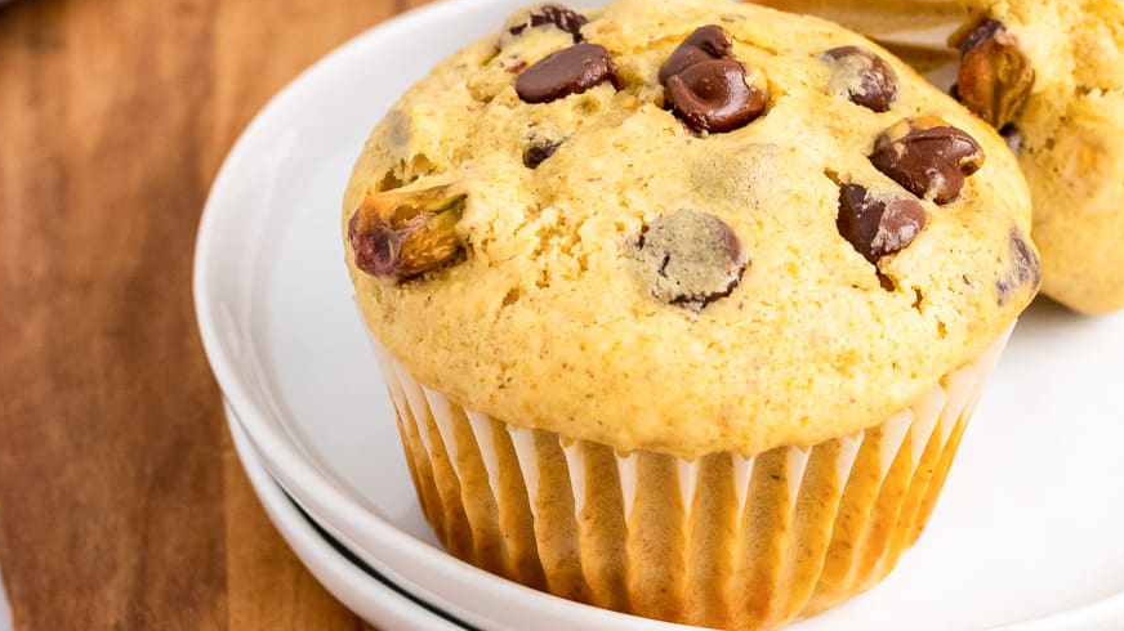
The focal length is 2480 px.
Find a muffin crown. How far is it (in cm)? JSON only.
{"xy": [682, 228], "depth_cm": 25.8}
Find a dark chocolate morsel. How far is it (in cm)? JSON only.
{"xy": [688, 259], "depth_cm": 25.6}
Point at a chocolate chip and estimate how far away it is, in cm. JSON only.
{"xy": [927, 157], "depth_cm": 26.8}
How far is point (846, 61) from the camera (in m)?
0.28
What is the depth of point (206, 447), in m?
0.31
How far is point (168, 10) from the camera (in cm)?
41.2
